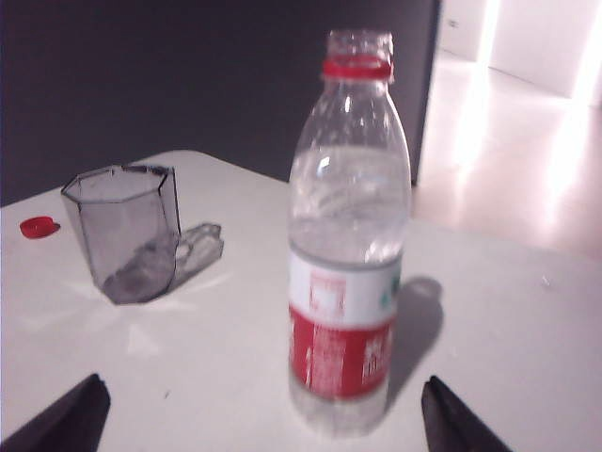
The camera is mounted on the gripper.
In this picture, how far from the camera is the spot at pixel (x=209, y=366)?
about 31.8 cm
If I'm looking through this camera, how far away is the spot at pixel (x=113, y=345)?
about 33.7 cm
What is the depth value of the spot at pixel (x=131, y=304)?
about 37.9 cm
Compare the depth of the spot at pixel (x=120, y=420) and the spot at pixel (x=461, y=155). Which is farther?
the spot at pixel (x=461, y=155)
how far away is the spot at pixel (x=461, y=155) from the spot at pixel (x=131, y=304)
about 298.1 cm
